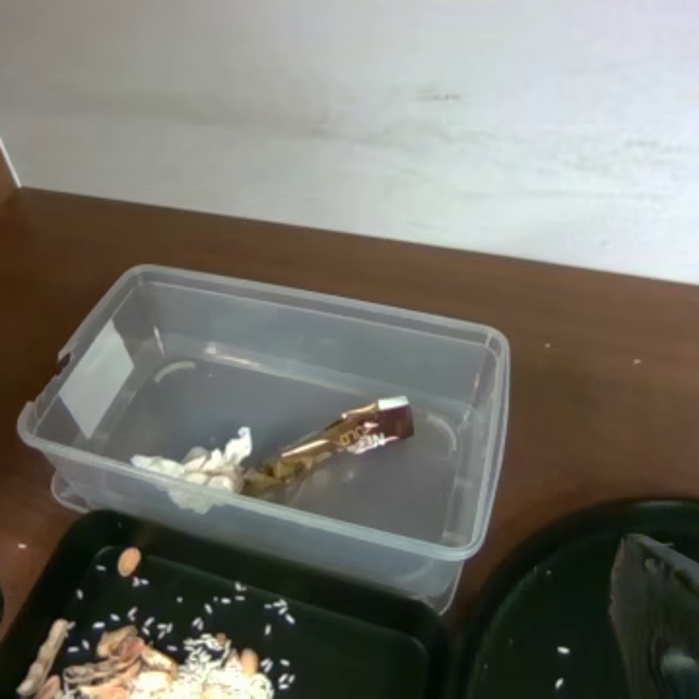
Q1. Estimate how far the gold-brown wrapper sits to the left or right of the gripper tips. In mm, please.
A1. Right: 49 millimeters

